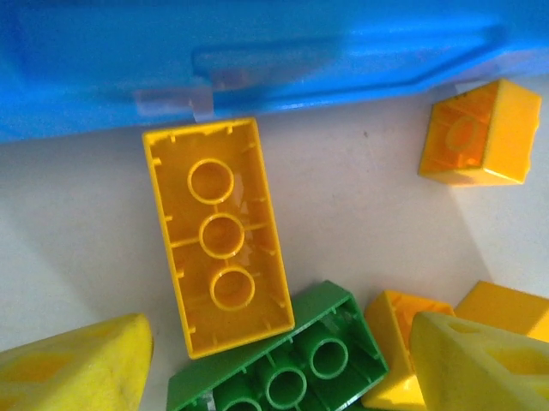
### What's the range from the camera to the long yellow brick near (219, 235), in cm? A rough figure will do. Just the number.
10

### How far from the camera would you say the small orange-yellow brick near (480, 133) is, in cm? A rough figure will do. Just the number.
11

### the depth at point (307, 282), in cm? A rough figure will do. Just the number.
13

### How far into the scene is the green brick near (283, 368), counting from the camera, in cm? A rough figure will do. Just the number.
10

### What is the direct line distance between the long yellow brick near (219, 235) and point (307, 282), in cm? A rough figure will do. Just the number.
4

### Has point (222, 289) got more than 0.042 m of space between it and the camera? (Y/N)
Y.

